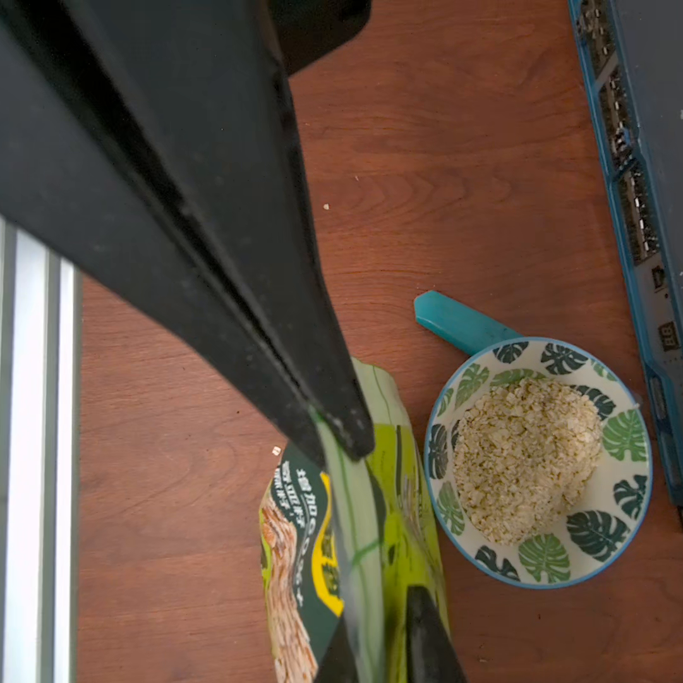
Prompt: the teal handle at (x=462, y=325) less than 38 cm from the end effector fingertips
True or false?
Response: true

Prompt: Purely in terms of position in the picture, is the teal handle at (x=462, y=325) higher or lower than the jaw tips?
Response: higher

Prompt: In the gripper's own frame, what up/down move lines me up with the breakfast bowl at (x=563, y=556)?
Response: down: 10.3 cm

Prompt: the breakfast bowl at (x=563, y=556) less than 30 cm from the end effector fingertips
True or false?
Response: true

